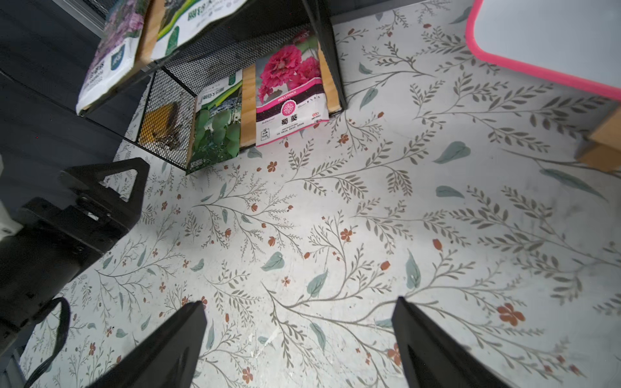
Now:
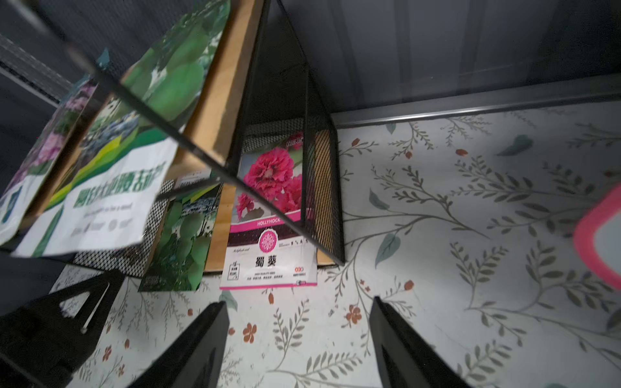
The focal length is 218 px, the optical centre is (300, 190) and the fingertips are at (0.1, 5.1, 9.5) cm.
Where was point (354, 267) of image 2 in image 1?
[345, 113]
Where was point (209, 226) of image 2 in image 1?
[237, 116]
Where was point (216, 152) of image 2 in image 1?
out of view
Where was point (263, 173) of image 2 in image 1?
[276, 66]
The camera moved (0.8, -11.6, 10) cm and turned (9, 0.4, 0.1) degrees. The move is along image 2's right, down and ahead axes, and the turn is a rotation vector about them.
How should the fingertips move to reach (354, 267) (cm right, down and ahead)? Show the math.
Match in image 1: (345, 113)
Lens distortion: small, but non-square pixels can throw off triangulation
Estimated depth: about 20.3 cm
Right of the camera: about 5.0 cm
Down from the camera: about 6.7 cm
Offset = (right, down, depth) - fingertips = (5.0, 6.7, 20.3) - (0.1, 5.1, 9.5) = (4.9, 1.6, 10.8) cm
Would the fingertips close on that exact spot? no
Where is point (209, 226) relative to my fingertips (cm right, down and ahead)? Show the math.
Match in image 1: (237, 116)
Lens distortion: small, but non-square pixels can throw off triangulation
Estimated depth: about 30.0 cm
Right of the camera: about -12.6 cm
Down from the camera: about 4.6 cm
Offset = (right, down, depth) - fingertips = (-12.6, 4.6, 30.0) - (0.1, 5.1, 9.5) = (-12.7, -0.5, 20.5) cm
Would the fingertips close on that exact spot? no
